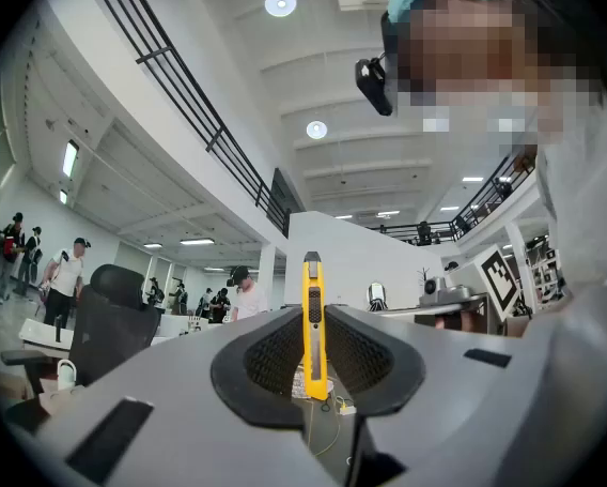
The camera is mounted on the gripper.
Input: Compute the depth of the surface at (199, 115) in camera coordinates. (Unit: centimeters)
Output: around 167.5 centimeters
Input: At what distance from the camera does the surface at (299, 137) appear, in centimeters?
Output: around 438.5 centimeters
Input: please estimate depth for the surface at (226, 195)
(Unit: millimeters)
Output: around 2180 millimeters
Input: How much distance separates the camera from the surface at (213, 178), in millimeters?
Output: around 1922 millimeters
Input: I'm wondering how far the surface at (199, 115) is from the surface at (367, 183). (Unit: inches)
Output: around 230.0 inches
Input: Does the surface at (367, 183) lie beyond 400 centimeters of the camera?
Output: yes
